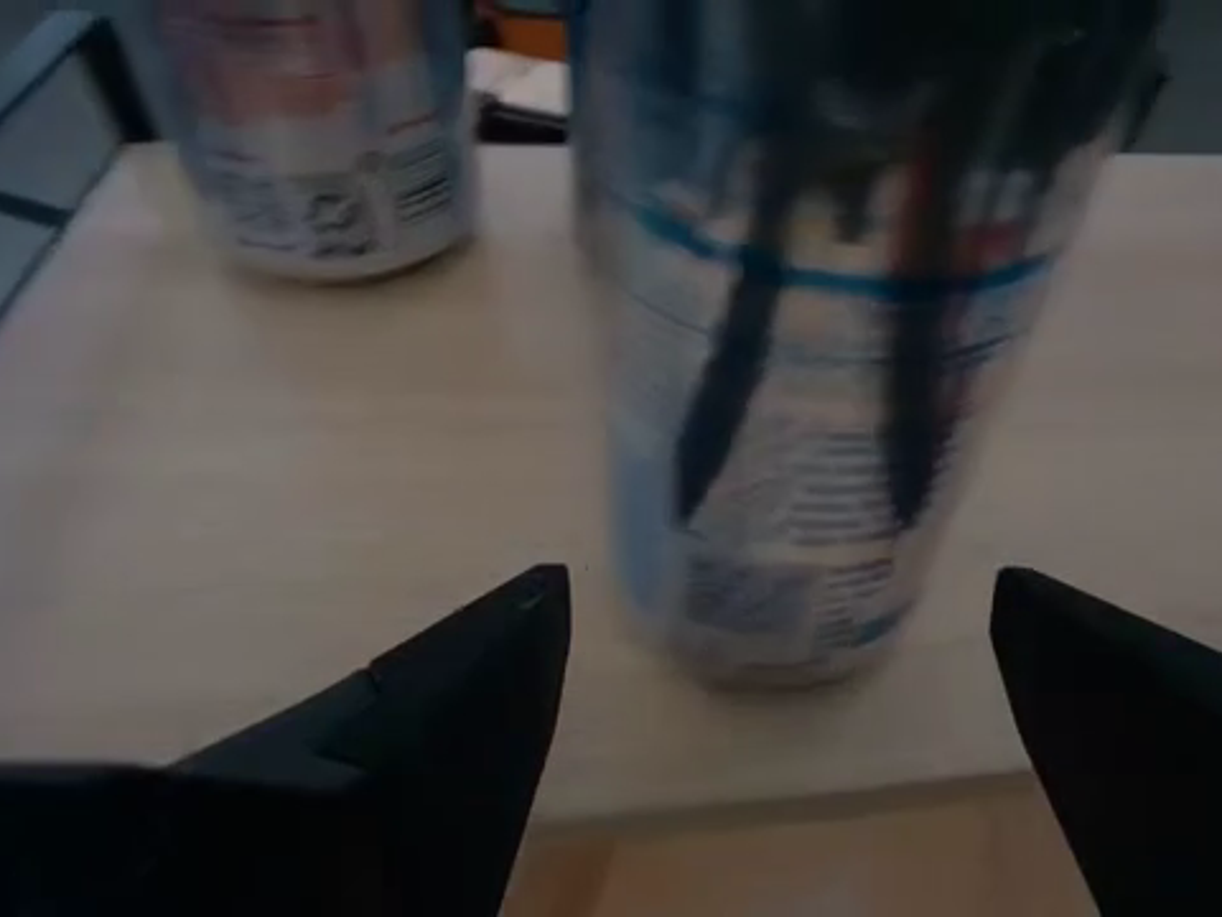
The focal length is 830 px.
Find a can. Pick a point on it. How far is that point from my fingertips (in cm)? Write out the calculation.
Where the fingertips would meet: at (789, 611), depth: about 11.0 cm
Can: at (319, 113), depth: about 14.8 cm
Forward = object depth - fingertip depth = 14.8 - 11.0 = 3.8 cm
Right of the fingertips: about -8.1 cm
Down from the fingertips: about -8.3 cm
Straight-line distance = sqrt(forward^2 + right^2 + down^2) = sqrt(3.8^2 + (-8.1)^2 + (-8.3)^2) = 12.2 cm
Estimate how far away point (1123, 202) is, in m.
0.251
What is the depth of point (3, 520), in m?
0.141
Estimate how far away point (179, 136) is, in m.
0.161
